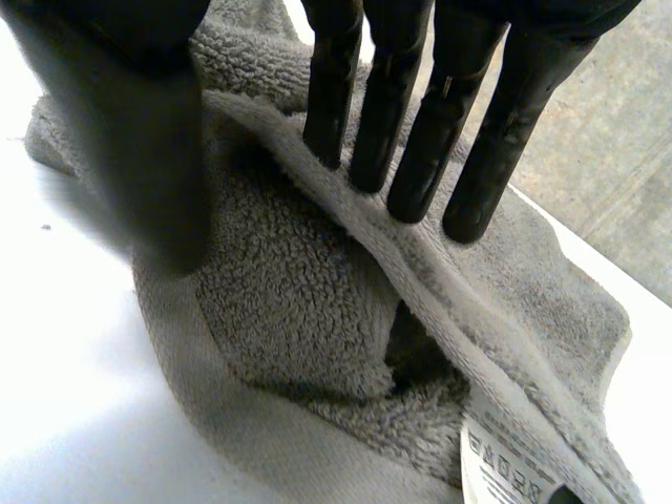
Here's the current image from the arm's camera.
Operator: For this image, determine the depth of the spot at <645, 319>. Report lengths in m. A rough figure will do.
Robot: 0.45m.
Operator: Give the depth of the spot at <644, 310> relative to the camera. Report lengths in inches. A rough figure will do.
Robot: 19in.
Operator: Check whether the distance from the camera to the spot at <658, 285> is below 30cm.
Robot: No.
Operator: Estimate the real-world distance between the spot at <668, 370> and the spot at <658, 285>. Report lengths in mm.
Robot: 240mm.
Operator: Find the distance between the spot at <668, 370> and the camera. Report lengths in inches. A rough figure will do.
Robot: 15in.
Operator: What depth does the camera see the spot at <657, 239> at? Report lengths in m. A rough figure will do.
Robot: 0.56m.
